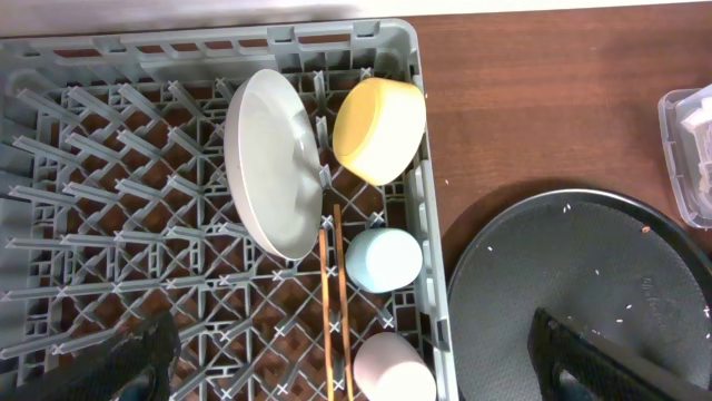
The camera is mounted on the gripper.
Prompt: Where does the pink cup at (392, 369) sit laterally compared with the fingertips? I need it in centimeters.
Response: 3.4 right

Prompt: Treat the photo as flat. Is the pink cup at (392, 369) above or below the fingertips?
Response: below

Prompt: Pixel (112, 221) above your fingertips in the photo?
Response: yes

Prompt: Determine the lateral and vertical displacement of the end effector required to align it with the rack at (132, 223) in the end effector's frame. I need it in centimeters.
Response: 27.5 left, 14.7 down

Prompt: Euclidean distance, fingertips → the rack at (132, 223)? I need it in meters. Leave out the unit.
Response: 0.442

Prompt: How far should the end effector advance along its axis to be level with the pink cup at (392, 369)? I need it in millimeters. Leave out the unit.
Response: 160

